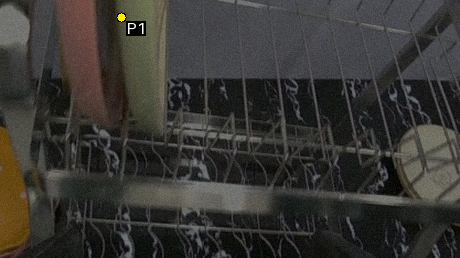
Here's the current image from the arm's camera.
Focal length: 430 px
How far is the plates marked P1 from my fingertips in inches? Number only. 3.8
